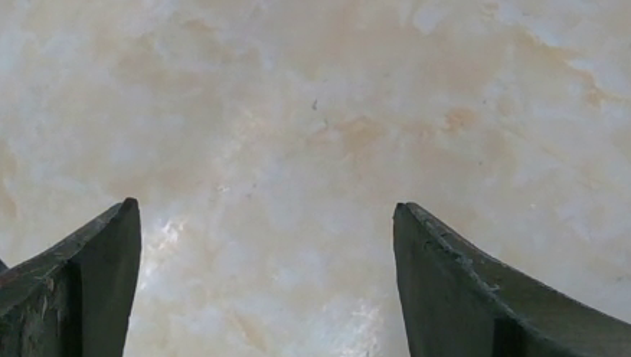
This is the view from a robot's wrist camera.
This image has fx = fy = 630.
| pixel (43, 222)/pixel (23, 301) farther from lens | Pixel (43, 222) |
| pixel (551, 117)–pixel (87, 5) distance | 10.9 in |
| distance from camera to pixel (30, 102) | 14.7 in |
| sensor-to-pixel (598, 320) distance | 3.4 in |
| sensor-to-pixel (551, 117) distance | 11.4 in |
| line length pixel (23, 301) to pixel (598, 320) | 3.1 in |
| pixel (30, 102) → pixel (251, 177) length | 6.2 in |
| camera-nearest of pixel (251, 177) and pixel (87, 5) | Pixel (251, 177) |
